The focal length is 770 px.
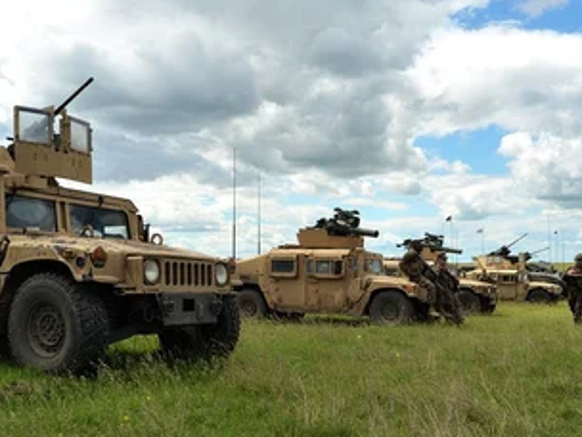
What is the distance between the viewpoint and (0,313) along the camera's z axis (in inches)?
296

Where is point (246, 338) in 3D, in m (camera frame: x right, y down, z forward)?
(-0.67, 1.78, 11.35)

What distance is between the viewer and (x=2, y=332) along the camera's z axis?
7658 mm

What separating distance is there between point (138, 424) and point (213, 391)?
1.46 metres

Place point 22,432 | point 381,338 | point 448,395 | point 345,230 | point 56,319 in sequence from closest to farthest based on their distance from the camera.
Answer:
point 22,432 → point 448,395 → point 56,319 → point 381,338 → point 345,230

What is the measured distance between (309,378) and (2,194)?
362cm

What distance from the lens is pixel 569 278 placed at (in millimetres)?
15026

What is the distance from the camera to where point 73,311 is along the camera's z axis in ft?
22.2

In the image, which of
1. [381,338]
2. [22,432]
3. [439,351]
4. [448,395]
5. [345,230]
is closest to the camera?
[22,432]

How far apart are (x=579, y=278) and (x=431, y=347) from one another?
19.8ft

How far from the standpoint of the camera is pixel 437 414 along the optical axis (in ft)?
18.3

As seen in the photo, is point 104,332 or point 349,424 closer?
point 349,424

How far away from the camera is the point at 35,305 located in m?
7.22

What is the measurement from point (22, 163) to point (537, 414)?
19.2 feet

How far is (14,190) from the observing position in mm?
7990

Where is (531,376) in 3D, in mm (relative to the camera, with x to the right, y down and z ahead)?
(2409, 1591, 7754)

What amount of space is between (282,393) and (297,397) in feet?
0.48

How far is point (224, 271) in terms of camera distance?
834 centimetres

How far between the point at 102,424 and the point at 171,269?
2.32 m

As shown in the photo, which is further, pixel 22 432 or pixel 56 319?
pixel 56 319

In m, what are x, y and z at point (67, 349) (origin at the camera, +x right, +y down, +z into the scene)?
(-2.00, 1.18, 6.80)

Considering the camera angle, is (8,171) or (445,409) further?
(8,171)

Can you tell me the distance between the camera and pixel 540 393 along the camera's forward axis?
6.84 m
